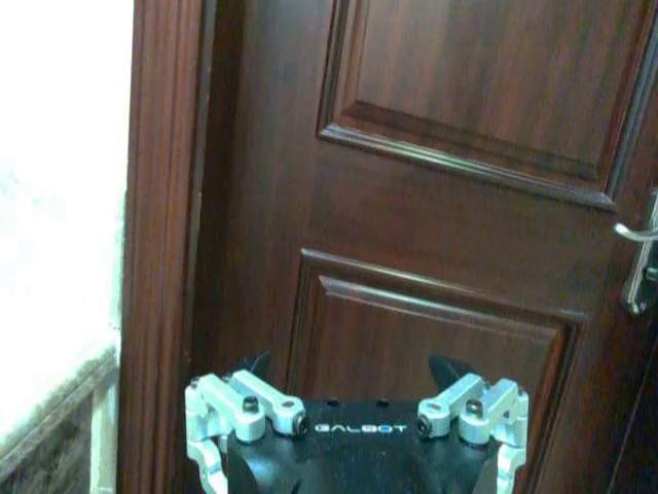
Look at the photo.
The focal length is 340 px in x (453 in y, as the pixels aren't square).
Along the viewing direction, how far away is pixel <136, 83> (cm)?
33.6cm from the camera.
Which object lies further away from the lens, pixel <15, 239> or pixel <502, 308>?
My answer is pixel <502, 308>.
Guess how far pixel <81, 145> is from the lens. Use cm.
It's roughly 36.1cm from the lens.
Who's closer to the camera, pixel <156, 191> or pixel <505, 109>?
The closer one is pixel <156, 191>.
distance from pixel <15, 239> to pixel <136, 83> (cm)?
I get 19.5cm.
